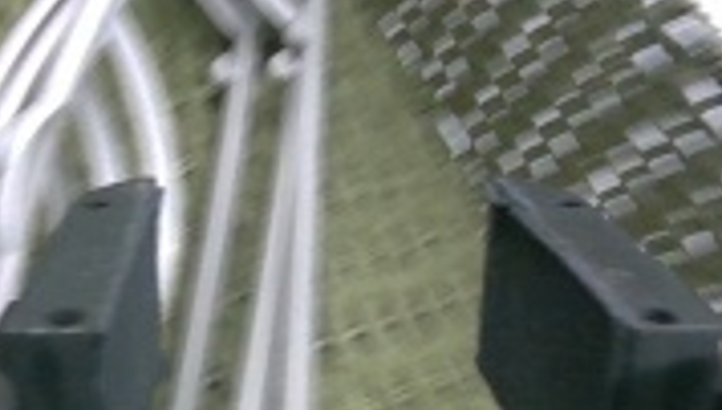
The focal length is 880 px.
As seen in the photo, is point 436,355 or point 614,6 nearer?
point 614,6

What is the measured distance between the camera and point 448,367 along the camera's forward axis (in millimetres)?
289

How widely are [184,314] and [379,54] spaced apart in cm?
13.7

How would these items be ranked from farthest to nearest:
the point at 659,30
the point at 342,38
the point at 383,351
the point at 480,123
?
the point at 342,38
the point at 480,123
the point at 383,351
the point at 659,30

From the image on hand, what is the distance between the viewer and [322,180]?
309mm

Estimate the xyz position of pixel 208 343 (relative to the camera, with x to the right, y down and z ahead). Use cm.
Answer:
(-4.6, 4.2, 26.3)

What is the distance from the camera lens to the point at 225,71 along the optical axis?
0.991ft

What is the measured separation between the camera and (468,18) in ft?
1.009

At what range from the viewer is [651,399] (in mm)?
77

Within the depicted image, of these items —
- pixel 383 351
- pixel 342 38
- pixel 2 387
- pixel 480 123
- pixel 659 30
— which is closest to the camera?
pixel 2 387

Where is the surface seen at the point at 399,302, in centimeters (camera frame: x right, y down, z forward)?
(1.2, 3.2, 29.4)

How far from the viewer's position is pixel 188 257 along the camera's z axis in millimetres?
276

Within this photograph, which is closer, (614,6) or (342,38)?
(614,6)

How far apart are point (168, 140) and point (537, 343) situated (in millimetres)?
217

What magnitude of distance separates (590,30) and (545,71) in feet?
0.073

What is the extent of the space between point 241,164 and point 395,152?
0.060m

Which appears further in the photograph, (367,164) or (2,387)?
(367,164)

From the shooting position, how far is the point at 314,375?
0.271 metres

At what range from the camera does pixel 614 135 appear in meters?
0.265

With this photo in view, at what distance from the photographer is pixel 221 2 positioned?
30.9 cm

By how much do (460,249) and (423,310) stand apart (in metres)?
0.029

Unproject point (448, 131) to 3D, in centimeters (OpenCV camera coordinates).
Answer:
(3.1, -2.7, 33.0)

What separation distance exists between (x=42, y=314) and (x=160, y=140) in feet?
0.716
